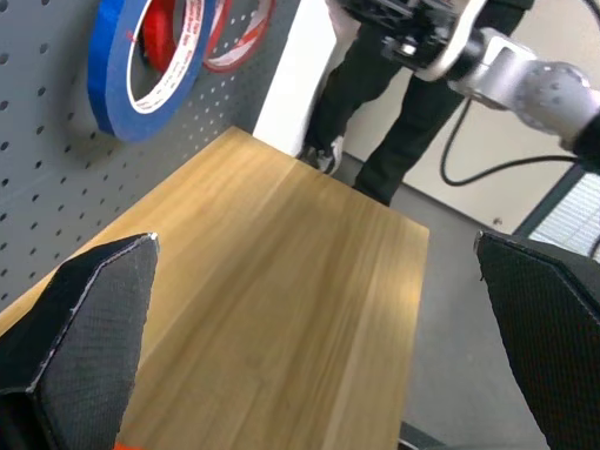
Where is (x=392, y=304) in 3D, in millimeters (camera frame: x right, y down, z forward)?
(90, 79, 466)

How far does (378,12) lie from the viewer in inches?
13.95

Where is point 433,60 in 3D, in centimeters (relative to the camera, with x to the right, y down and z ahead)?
(10.4, -12.9, 36.2)

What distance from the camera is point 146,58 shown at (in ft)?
0.968

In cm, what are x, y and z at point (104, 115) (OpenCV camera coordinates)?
(-10.5, -5.9, 24.1)

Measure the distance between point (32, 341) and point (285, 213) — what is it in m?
0.447

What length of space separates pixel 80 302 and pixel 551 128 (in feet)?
1.361

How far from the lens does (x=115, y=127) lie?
25.4 cm

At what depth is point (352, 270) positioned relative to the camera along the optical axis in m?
0.481

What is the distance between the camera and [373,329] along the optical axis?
16.92 inches

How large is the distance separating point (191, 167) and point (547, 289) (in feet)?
1.488

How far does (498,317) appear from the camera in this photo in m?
0.098

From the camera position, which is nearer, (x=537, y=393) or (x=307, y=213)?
(x=537, y=393)

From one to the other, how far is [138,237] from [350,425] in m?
0.300

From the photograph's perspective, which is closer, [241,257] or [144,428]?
[144,428]

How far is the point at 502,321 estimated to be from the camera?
0.312 ft

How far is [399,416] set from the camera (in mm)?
371

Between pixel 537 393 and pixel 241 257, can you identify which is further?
pixel 241 257

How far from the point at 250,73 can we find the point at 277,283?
27.5 centimetres

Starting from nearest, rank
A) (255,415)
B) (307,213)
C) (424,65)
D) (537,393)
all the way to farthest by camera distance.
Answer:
(537,393)
(255,415)
(424,65)
(307,213)

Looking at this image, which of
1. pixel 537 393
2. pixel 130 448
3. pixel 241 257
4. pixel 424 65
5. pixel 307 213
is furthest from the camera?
pixel 307 213

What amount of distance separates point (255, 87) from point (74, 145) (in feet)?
1.186

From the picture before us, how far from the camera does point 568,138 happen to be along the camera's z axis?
1.267 ft
